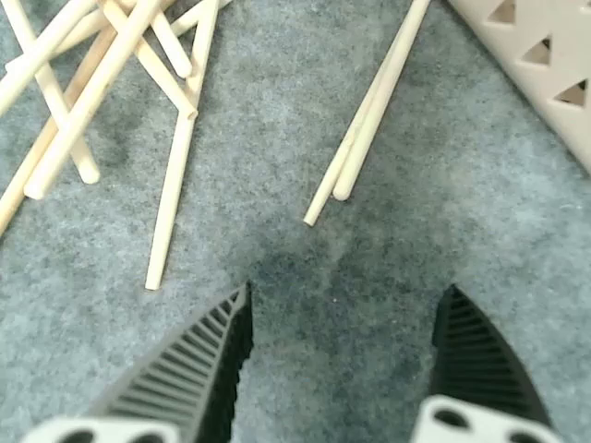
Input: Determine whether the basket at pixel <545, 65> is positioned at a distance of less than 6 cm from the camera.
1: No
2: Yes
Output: 1
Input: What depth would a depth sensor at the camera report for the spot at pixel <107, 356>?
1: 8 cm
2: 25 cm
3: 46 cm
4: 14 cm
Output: 4
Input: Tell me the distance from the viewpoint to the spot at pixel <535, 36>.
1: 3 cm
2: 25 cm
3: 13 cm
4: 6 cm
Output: 3
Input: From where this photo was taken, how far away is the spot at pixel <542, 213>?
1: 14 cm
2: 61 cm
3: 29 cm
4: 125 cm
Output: 1
